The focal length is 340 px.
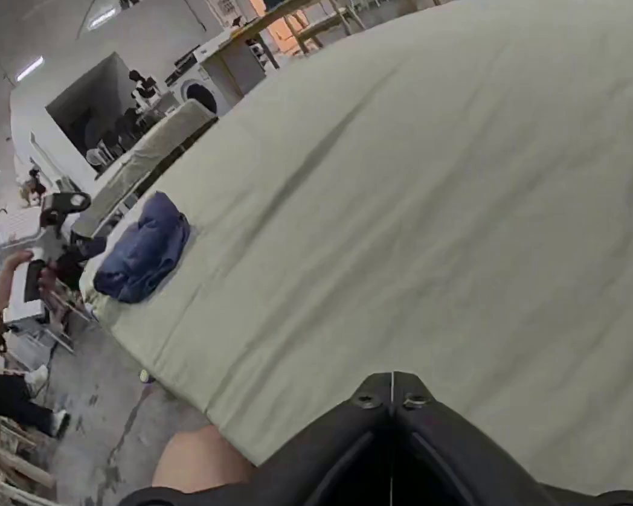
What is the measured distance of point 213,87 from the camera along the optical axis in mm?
2597

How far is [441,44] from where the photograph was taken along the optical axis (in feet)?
1.685

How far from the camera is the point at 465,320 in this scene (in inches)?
6.94

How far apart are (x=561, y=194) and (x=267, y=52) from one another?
3.217 m

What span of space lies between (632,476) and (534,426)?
0.172 ft

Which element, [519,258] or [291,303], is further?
[291,303]

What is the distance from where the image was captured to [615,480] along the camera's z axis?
0.265 ft

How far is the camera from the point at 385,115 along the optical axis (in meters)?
0.414

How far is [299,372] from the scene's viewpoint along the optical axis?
222 mm

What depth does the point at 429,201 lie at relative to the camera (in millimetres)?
257

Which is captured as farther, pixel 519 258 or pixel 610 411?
pixel 519 258

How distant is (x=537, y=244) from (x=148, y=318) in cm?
43.5

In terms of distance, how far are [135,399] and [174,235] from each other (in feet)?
3.752

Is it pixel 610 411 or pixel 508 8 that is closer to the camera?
pixel 610 411

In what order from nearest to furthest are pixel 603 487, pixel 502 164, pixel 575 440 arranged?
1. pixel 603 487
2. pixel 575 440
3. pixel 502 164

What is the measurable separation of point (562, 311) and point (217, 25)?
870.2 cm

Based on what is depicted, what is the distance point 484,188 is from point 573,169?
7.0cm

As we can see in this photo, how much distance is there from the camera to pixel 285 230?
1.152 feet

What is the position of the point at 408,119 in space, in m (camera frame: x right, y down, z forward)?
(0.104, -0.157, 0.372)

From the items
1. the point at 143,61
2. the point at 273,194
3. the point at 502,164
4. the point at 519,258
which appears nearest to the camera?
the point at 519,258

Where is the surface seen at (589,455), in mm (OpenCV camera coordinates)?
(108, 90, 95)

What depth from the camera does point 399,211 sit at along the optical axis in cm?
27.0

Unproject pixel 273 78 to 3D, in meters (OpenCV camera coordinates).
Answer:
(-0.197, -0.688, 1.265)
